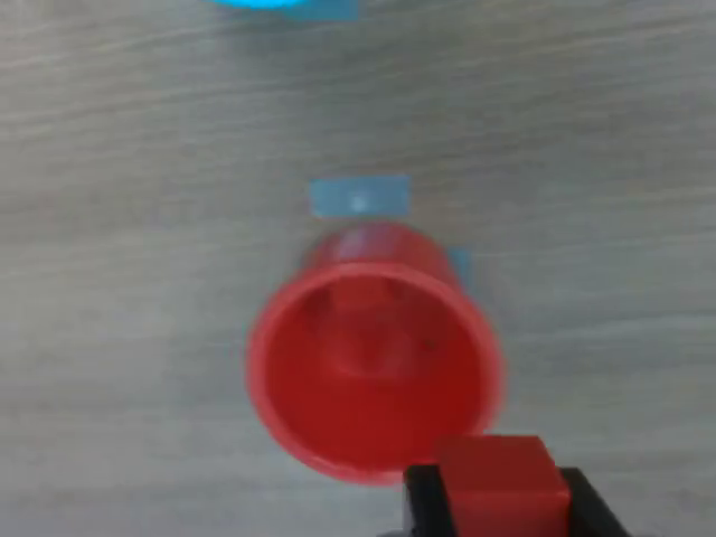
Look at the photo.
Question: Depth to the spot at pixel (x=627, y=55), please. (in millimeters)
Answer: Roughly 279 millimeters.

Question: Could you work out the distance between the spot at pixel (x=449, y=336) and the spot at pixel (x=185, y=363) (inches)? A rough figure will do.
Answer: Roughly 5 inches.

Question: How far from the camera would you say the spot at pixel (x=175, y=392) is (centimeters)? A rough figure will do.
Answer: Roughly 35 centimeters.

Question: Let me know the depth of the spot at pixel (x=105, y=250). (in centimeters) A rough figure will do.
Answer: Roughly 32 centimeters.

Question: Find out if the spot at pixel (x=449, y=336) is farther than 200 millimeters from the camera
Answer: Yes.

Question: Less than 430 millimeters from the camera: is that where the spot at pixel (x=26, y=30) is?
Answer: Yes.

